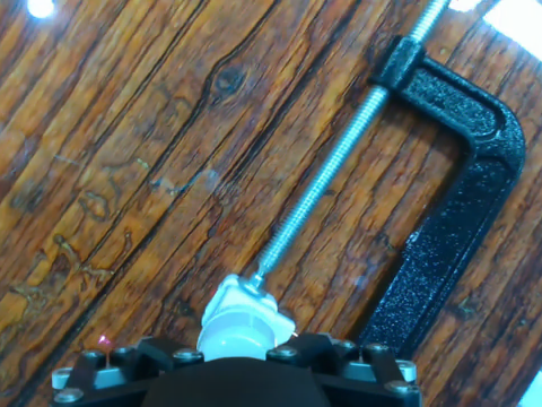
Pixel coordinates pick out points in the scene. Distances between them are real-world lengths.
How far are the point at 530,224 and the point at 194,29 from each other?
0.967 feet

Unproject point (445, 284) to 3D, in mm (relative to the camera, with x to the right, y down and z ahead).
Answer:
(128, 59, 385)

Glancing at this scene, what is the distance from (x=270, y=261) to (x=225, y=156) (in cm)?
8.7

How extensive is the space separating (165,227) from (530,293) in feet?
0.929

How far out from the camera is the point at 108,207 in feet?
1.256

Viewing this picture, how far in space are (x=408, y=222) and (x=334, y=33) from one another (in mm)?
154

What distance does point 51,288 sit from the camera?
382 millimetres

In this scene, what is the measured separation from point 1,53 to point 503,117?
14.78 inches

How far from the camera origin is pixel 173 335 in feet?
1.274

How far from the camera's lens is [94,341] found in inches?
15.14

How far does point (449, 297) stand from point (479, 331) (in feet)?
0.114

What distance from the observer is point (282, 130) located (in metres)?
0.389

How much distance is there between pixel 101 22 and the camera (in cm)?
37.9

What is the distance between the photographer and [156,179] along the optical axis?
38.4 cm

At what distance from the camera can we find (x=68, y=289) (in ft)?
1.255

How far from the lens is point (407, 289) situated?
15.13 inches

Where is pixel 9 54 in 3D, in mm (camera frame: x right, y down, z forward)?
(-197, -112, 375)

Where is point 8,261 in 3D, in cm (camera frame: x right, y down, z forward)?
(-19.9, 4.4, 37.9)
